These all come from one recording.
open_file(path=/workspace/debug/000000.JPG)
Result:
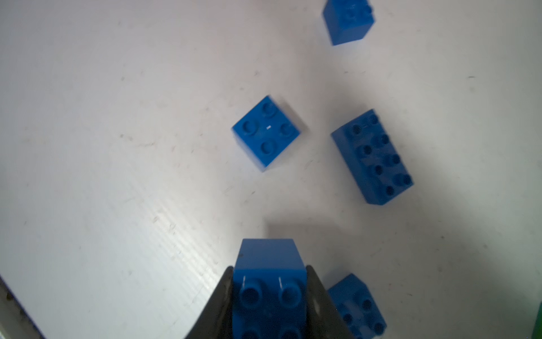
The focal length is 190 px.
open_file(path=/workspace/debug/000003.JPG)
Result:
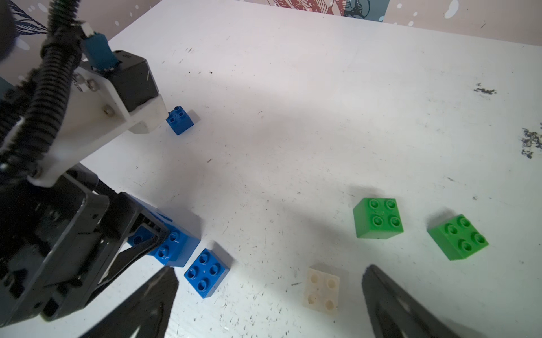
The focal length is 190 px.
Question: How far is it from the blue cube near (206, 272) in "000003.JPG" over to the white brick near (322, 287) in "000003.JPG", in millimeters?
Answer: 116 mm

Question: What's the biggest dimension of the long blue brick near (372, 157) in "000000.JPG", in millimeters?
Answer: 61 mm

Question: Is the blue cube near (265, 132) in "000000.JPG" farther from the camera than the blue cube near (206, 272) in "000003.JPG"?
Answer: no

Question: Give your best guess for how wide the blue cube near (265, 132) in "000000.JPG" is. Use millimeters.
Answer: 32 mm

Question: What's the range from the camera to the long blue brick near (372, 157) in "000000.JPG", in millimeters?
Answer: 145 mm

